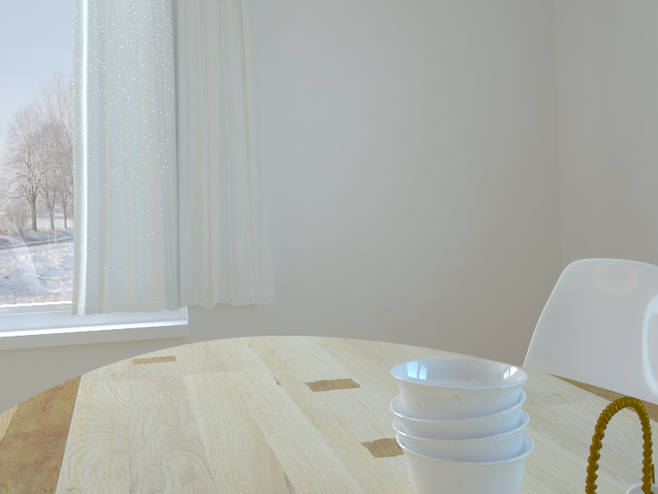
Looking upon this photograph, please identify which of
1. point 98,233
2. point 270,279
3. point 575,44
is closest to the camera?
point 98,233

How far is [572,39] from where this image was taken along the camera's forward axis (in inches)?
126

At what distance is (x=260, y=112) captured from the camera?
292 cm

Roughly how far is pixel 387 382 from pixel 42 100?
2080 mm

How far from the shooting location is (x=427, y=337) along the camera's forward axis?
3.26 m

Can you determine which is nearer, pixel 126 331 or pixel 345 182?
pixel 126 331

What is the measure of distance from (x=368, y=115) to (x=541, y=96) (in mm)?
835

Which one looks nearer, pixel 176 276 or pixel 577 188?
pixel 176 276

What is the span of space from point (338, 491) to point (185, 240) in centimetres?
205

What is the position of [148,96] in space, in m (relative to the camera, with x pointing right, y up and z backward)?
(-0.70, 0.58, -2.76)

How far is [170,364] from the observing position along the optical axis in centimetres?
155

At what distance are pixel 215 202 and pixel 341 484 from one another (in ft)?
6.64

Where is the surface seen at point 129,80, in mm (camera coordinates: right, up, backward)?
(-766, 639, -2733)

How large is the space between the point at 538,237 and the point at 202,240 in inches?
60.4

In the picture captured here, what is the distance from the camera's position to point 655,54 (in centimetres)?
273

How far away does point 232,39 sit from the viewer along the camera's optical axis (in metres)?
2.86

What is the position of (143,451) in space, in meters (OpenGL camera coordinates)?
(-0.26, -0.29, -1.05)

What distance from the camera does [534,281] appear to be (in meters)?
3.39

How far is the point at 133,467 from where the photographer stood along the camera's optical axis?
3.27ft

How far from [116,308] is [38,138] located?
0.75 meters

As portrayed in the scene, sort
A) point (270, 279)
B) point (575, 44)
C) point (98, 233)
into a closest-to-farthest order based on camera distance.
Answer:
point (98, 233), point (270, 279), point (575, 44)

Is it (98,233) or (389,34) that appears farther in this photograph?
(389,34)

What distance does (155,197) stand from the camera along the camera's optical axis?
277 centimetres
